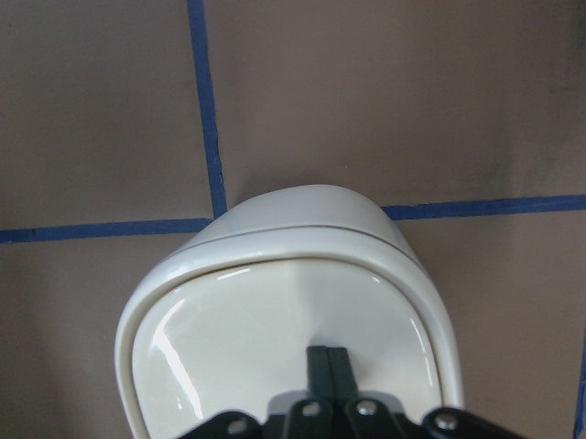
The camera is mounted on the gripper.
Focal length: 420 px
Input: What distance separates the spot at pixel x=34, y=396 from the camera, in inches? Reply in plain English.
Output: The spot at pixel x=34, y=396 lies at roughly 13.4 in from the camera.
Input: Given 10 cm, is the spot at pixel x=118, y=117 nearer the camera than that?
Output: No
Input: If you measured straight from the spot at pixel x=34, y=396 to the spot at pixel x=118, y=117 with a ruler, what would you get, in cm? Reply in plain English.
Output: The vector from the spot at pixel x=34, y=396 to the spot at pixel x=118, y=117 has a length of 24.1 cm.
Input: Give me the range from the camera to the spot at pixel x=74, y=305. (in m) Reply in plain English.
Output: The z-distance from the camera to the spot at pixel x=74, y=305 is 0.313 m.
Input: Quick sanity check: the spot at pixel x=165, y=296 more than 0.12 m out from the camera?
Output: Yes
